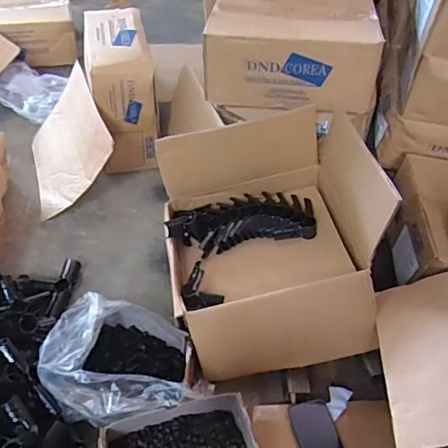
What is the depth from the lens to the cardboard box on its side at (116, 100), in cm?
118.4
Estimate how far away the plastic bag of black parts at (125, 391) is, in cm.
76.3
